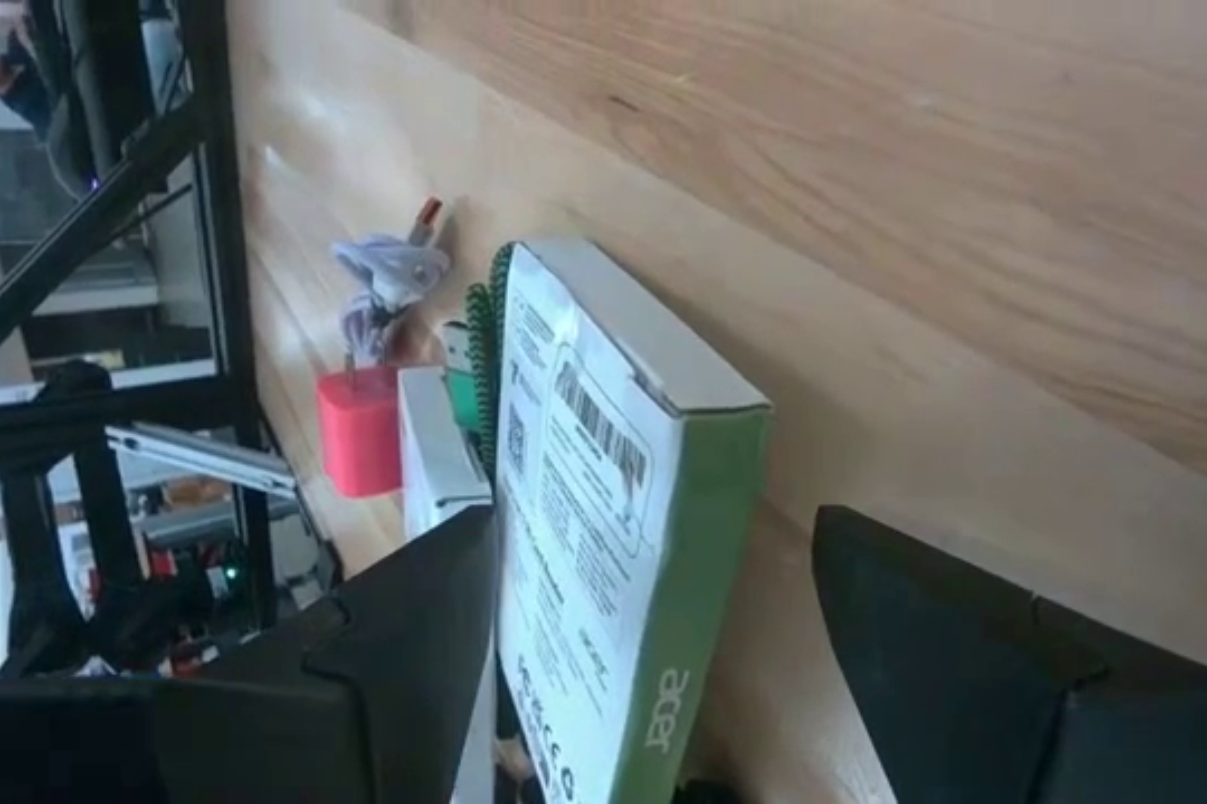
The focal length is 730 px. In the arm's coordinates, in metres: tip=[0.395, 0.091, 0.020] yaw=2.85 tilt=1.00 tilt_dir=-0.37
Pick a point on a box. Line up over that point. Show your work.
Box: pixel (586, 514)
Going straight down, the gripper lands at: (657, 530)
Gap right in the image: about -0.020 m
Gap up in the image: about -0.005 m (measured in the arm's xy plane; from this camera angle, the point appears above the landing spot)
Image right, in the arm's axes = (cos(yaw), sin(yaw)) = (cos(2.85), sin(2.85)) = (-0.958, 0.287)
Image up, in the arm's axes = (-sin(yaw), cos(yaw)) = (-0.287, -0.958)
Move = gap right * image right + gap up * image up = -0.020 * (-0.958, 0.287) + (-0.005) * (-0.287, -0.958) = (0.021, -0.001) m
New position = tip + move = (0.395, 0.091) + (0.021, -0.001) = (0.416, 0.090) m
Length of the move = sqrt(0.021^2 + (-0.001)^2) = 0.021 m
Lined up already (within 0.02 m)? 0.021 >= 0.02, so no
